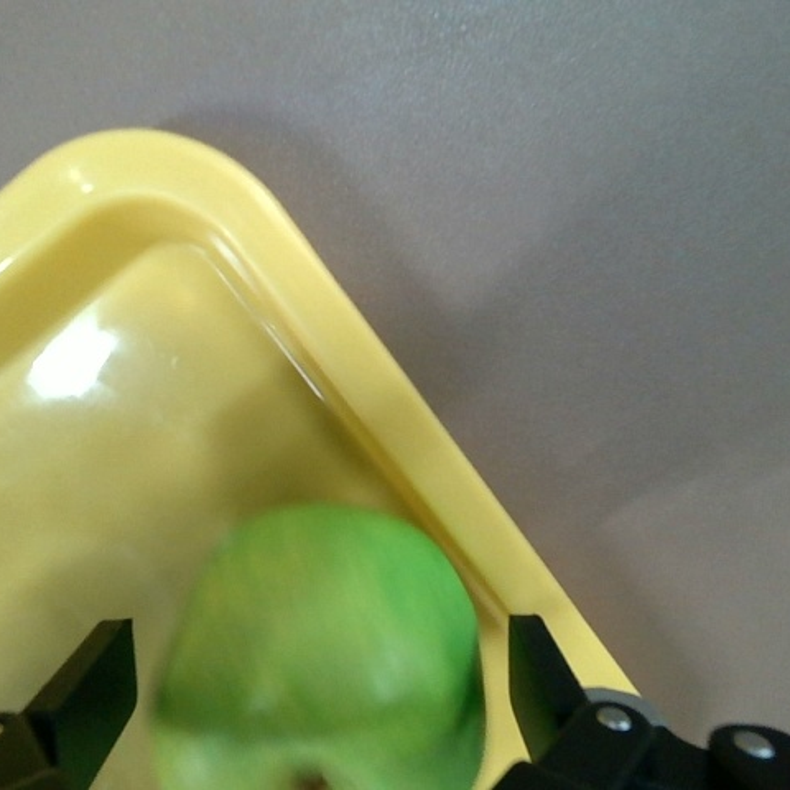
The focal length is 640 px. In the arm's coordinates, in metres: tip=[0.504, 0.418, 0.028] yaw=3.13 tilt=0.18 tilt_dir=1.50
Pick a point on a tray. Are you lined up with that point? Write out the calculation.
Tray: at (32, 460)
Going straight down, the gripper lands at: (322, 629)
Offset right in the picture ~ -0.080 m
Offset up in the picture ~ 0.038 m
Picture right, in the arm's axes = (cos(yaw), sin(yaw)) = (cos(3.13), sin(3.13)) = (-1.000, 0.012)
Picture up, in the arm's axes = (-sin(yaw), cos(yaw)) = (-0.012, -1.000)
Move = offset right * picture right + offset up * picture up = -0.080 * (-1.000, 0.012) + 0.038 * (-0.012, -1.000) = (0.080, -0.039) m
Target = tip + move = (0.504, 0.418) + (0.080, -0.039) = (0.584, 0.379) m
Distance to move = sqrt(0.080**2 + (-0.039)**2) = 0.089 m
Lined up (within 0.02 m)? 0.089 >= 0.02, so no
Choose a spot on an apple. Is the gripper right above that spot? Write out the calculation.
Apple: at (320, 657)
Going straight down, the gripper lands at: (322, 629)
Offset right in the picture ~ 0.002 m
Offset up in the picture ~ 0.019 m (measured in the arm's xy plane; from this camera angle, the point appears below the landing spot)
Picture right, in the arm's axes = (cos(yaw), sin(yaw)) = (cos(3.13), sin(3.13)) = (-1.000, 0.012)
Picture up, in the arm's axes = (-sin(yaw), cos(yaw)) = (-0.012, -1.000)
Move = offset right * picture right + offset up * picture up = 0.002 * (-1.000, 0.012) + 0.019 * (-0.012, -1.000) = (-0.002, -0.019) m
Target = tip + move = (0.504, 0.418) + (-0.002, -0.019) = (0.502, 0.399) m
Distance to move = sqrt((-0.002)**2 + (-0.019)**2) = 0.019 m
Lined up (within 0.02 m)? 0.019 < 0.02, so yes
